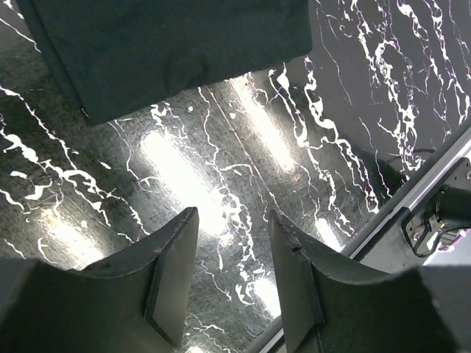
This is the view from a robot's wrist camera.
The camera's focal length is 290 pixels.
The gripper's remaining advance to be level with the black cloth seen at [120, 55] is 17.8 cm.
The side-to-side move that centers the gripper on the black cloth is 10.8 cm left.
